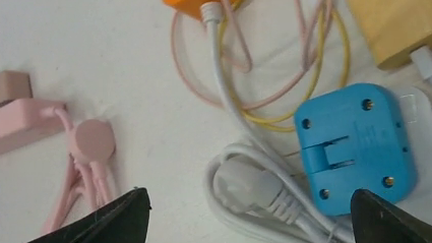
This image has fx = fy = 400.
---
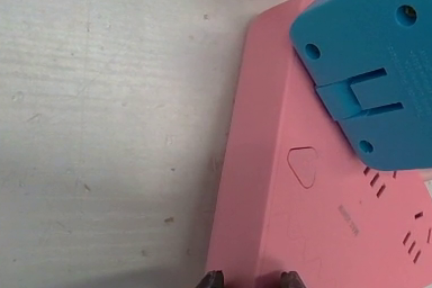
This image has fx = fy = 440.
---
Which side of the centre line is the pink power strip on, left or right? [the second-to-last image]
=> left
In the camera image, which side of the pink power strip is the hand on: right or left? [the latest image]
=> left
